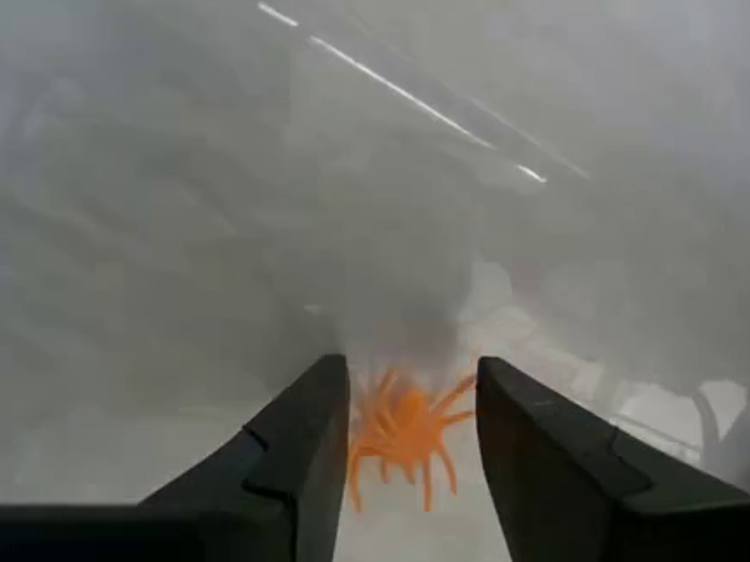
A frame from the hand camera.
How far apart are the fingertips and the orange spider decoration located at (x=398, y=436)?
13 mm.
